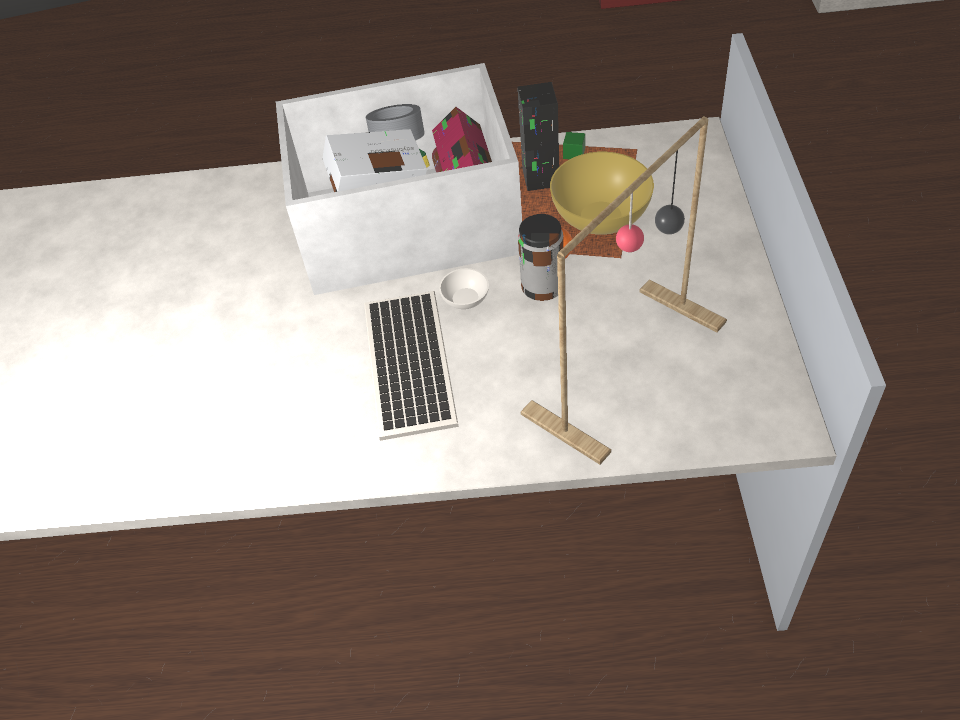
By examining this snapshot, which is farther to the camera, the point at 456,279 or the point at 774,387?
the point at 456,279

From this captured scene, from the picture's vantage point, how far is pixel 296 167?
1822 mm

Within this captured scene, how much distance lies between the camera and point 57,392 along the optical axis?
168.8cm

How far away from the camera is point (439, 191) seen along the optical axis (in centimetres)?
165.4

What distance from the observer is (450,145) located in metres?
1.79

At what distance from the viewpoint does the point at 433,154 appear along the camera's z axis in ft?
6.26

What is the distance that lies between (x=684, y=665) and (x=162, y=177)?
1.48m

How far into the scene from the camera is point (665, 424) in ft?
5.06

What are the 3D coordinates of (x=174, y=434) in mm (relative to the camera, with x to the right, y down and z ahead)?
(-511, 125, 1610)

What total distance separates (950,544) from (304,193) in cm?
154.0

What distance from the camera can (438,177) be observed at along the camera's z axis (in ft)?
5.35

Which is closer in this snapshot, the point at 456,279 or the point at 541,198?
the point at 456,279

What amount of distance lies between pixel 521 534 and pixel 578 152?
2.772 feet

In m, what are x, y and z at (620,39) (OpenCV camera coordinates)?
(0.486, -1.109, 3.327)

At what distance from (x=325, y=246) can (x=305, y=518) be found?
78.8 cm

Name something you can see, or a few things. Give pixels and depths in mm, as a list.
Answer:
- ball (630, 238): 1355 mm
- jar (539, 256): 1635 mm

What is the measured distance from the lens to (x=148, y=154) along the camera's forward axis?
3.14 meters

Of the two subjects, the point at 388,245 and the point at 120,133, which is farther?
the point at 120,133
